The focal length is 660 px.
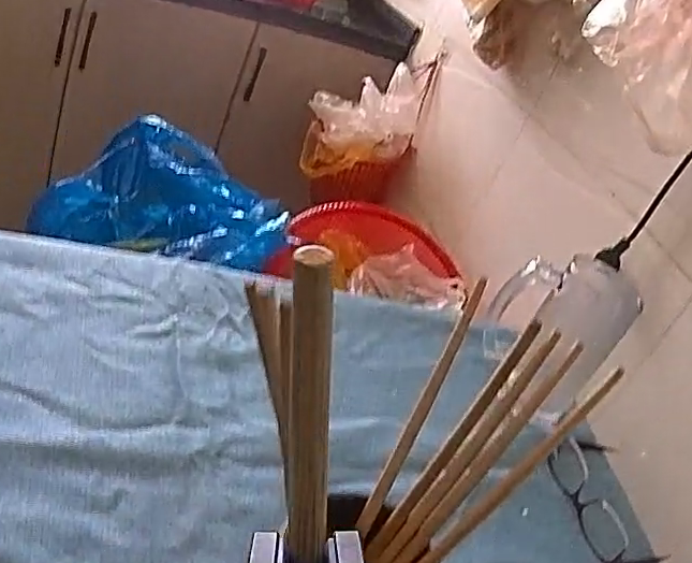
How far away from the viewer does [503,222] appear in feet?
3.428

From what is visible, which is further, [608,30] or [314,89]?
[314,89]

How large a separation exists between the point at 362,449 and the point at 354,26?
1.156 meters

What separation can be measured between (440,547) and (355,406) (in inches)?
9.08

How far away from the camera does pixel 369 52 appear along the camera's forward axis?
4.687 feet

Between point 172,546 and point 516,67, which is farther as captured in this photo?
point 516,67

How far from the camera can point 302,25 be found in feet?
4.438

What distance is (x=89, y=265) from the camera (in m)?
0.527

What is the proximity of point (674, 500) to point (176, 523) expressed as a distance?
0.563 meters

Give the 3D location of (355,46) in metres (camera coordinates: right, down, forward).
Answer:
(0.026, -0.525, 1.411)

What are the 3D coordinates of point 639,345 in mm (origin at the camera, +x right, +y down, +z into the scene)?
(362, 68, 753)

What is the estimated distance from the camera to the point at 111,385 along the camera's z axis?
0.433 meters

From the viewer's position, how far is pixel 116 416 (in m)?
0.414

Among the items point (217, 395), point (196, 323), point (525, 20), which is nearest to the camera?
point (217, 395)

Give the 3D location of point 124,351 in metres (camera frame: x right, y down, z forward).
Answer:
(-0.162, 0.049, 0.465)

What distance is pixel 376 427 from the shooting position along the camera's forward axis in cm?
51.0

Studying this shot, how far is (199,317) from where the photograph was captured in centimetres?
53.1

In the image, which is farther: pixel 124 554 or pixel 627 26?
pixel 627 26

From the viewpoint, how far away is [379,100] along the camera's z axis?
4.005ft

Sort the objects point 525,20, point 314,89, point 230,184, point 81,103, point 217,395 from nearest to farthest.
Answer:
point 217,395 < point 230,184 < point 525,20 < point 81,103 < point 314,89

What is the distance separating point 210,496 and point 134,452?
0.057 meters

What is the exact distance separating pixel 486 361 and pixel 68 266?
410mm

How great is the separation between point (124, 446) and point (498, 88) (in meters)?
0.936
